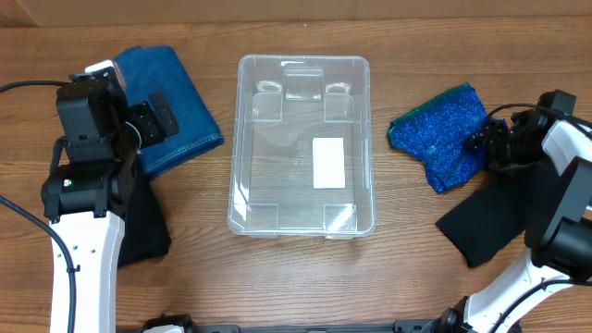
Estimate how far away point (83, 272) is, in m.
0.417
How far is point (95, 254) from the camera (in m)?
0.426
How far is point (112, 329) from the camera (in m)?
0.432
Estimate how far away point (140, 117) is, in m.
0.607
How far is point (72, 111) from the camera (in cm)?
46.7
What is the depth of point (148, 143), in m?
0.628
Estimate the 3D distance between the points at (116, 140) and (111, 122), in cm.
3.6
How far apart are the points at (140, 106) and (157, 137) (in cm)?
5.1
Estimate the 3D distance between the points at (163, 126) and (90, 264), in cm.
26.9
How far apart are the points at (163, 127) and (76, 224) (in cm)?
23.7
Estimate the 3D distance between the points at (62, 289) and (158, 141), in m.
0.269
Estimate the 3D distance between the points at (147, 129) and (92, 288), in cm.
26.8
